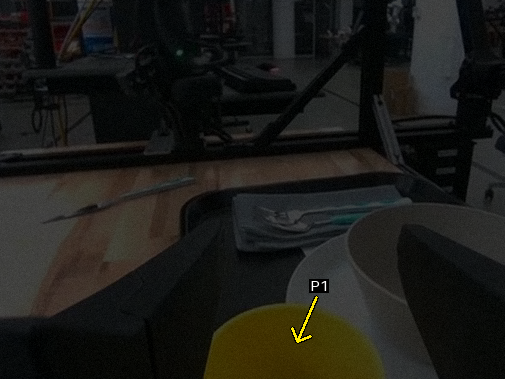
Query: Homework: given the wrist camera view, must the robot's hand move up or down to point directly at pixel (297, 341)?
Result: down
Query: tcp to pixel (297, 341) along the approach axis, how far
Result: roughly 94 millimetres
